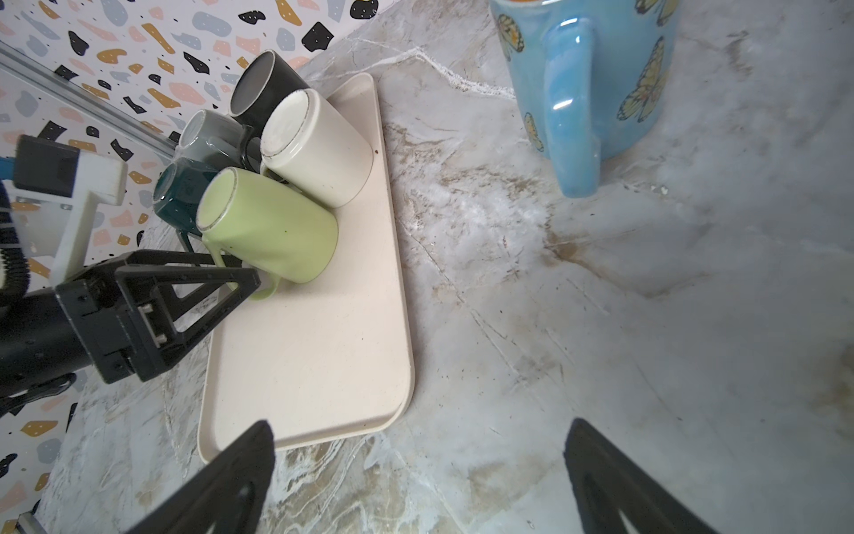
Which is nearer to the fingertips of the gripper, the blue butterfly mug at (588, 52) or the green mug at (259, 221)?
blue butterfly mug

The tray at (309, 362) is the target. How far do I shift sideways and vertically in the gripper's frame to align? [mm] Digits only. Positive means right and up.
(-107, -116)

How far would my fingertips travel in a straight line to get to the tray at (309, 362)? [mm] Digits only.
220

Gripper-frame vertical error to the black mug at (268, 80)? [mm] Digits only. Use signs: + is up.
+108

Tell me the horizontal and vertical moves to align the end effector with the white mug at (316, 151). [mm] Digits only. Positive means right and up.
(-98, +53)

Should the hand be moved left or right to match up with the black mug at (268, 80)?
left

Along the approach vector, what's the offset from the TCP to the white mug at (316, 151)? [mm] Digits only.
225

